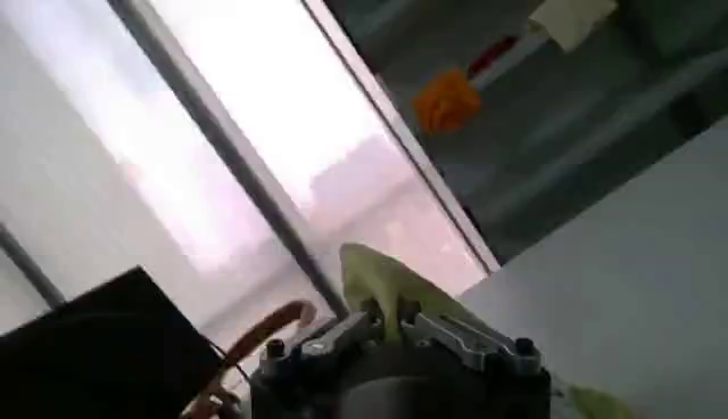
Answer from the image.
Q: distance between the surface at (184, 83) and the surface at (265, 145)? Reply in plain English. Looks like 0.5 m.
What's the distance to the surface at (184, 83) from the camera position? Reply in plain English. The camera is 1.7 m from the surface at (184, 83).
Range to the surface at (265, 145)? Reply in plain English. About 1.8 m from the camera.
Please identify which of the surface at (589, 91) and the surface at (185, 118) is nearest the camera. Reply in plain English. The nearer one is the surface at (589, 91).
What distance separates the surface at (60, 140) from the camera? Reply in plain English. About 1.8 m from the camera.
